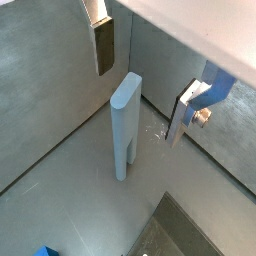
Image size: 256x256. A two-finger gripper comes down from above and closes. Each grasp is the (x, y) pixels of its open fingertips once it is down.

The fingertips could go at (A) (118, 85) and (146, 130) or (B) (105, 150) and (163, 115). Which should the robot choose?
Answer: A

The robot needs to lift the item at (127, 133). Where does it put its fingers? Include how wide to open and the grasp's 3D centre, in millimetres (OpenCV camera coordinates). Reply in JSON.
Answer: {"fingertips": [[104, 111], [148, 107]], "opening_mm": 61, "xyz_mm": [3, -20, 217]}

